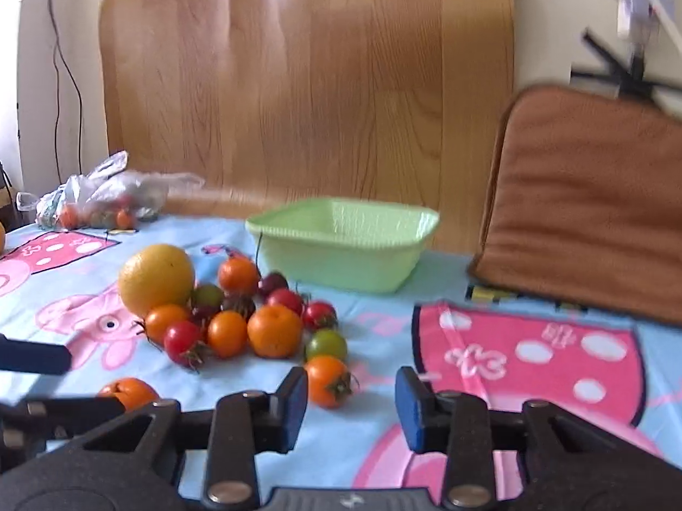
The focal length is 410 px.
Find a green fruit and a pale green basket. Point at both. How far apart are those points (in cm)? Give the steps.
Green fruit: at (330, 343), depth ≈ 24.6 cm
Pale green basket: at (348, 244), depth ≈ 33.3 cm
Gap across the image ≈ 6.8 cm
Depth gap = 33.3 - 24.6 = 8.7 cm
Total distance = sqrt(gap across the image^2 + depth gap^2) = sqrt(6.8^2 + 8.7^2) = 11.0 cm
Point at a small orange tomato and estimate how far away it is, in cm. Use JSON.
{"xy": [227, 327], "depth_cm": 25.8}
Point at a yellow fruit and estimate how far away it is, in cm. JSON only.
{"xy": [158, 276], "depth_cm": 27.8}
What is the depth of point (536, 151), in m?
0.441
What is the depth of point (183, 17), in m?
0.536
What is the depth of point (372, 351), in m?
0.275
